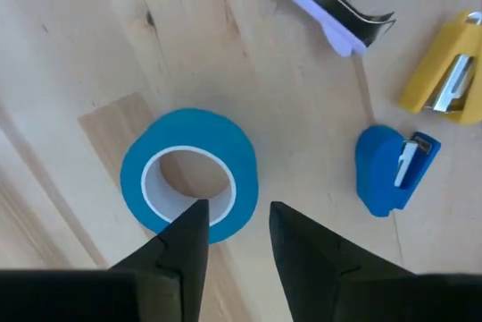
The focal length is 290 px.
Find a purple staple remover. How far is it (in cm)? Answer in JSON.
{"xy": [353, 29], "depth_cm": 10.8}
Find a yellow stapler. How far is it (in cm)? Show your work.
Pixel: (451, 88)
Endpoints: (448, 23), (448, 118)
Apparent span = 118 − 23 = 95 px
Physical span ≈ 3.6 cm
Depth = focal length × physical span ÷ apparent span = 290 × 3.6 ÷ 95 = 11.0 cm
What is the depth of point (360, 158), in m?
0.13
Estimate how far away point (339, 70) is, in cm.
12.3
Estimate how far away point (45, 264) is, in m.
0.19
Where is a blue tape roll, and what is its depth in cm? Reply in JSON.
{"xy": [193, 130], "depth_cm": 12.3}
